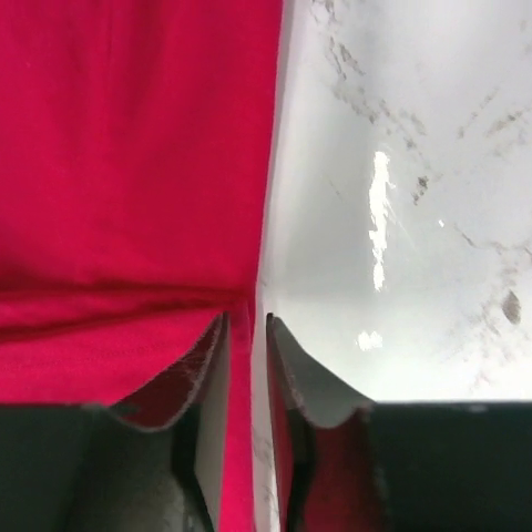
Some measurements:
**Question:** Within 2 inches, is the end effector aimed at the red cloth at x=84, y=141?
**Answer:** Nope.

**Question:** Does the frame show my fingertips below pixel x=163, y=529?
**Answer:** Nope.

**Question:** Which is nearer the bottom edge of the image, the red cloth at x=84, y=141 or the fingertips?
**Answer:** The fingertips.

